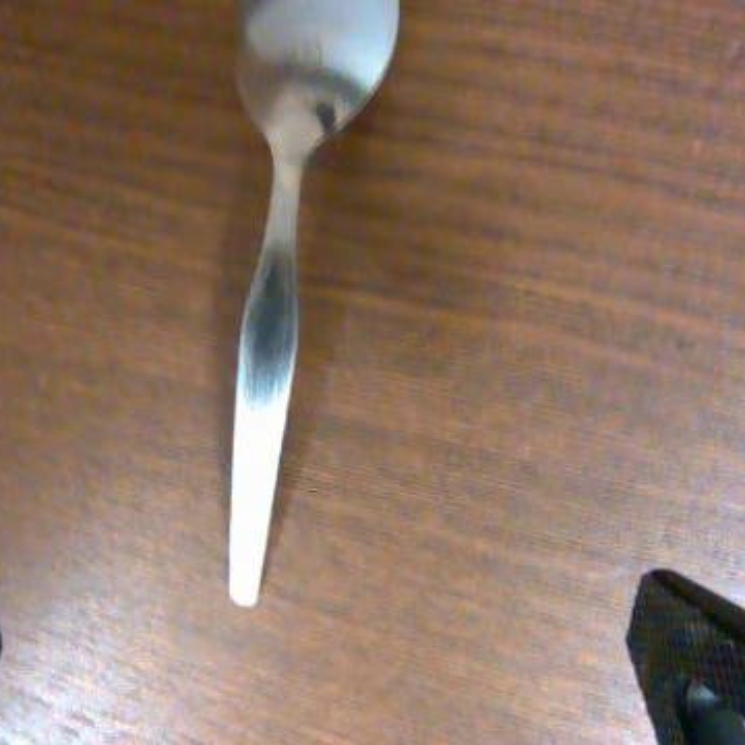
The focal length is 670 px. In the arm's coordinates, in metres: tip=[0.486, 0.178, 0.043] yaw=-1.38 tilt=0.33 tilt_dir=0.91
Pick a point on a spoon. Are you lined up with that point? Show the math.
Spoon: pixel (319, 42)
Going straight down, the gripper lands at: (365, 487)
Gap right in the image ~ -0.008 m
Gap up in the image ~ 0.084 m
Image right, in the arm's axes = (cos(yaw), sin(yaw)) = (cos(-1.38), sin(-1.38)) = (0.190, -0.982)
Image up, in the arm's axes = (-sin(yaw), cos(yaw)) = (0.982, 0.190)
Move = gap right * image right + gap up * image up = -0.008 * (0.190, -0.982) + 0.084 * (0.982, 0.190) = (0.081, 0.024) m
Target = tip + move = (0.486, 0.178) + (0.081, 0.024) = (0.567, 0.202) m
Length of the move = sqrt(0.081**2 + 0.024**2) = 0.084 m
Lined up (within 0.02 m)? 0.084 >= 0.02, so no
